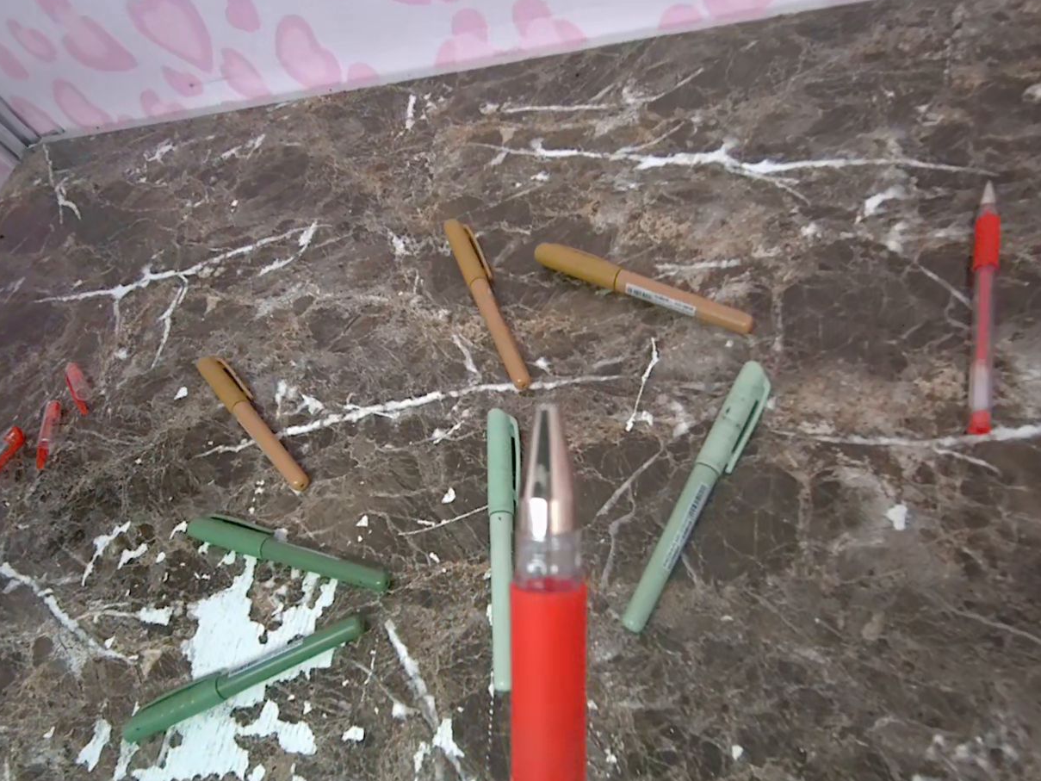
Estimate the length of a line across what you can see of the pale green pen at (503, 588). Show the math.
Physical size ≈ 13.4 cm
Endpoints: (503, 411), (503, 691)
Size in pixels = 691 - 411 = 280 px
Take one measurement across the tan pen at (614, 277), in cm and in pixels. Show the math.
Physical size ≈ 13.6 cm
Endpoints: (535, 249), (751, 327)
Size in pixels = √((751 - 535)² + (327 - 249)²) = 230 px
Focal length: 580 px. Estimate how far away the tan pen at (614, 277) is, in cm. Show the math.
Distance = focal length · physical size / size in pixels = 580 · 13.6 / 230 = 34.3 cm
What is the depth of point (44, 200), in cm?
57.1
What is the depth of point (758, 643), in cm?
25.1
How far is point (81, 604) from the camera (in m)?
0.358
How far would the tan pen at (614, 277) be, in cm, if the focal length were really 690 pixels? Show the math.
Distance = focal length · physical size / size in pixels = 690 · 13.6 / 230 = 40.8 cm
